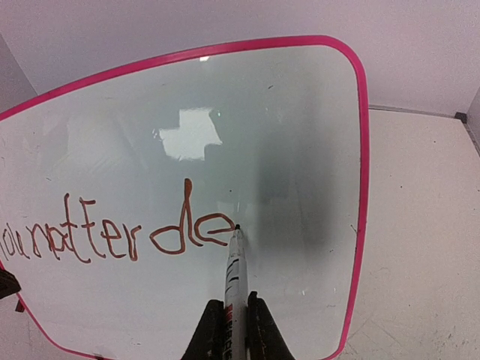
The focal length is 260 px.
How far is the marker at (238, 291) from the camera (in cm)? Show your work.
Physical size ≈ 1.0 cm
Edges: (224, 291), (249, 292)
Size in the image = √((249 − 224)² + (292 − 291)²) = 25 px
Distance = focal length × physical size / size in the image = 260 × 1.0 / 25 = 10.4 cm
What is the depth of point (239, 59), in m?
0.127
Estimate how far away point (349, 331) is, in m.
0.236
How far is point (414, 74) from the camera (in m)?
0.392
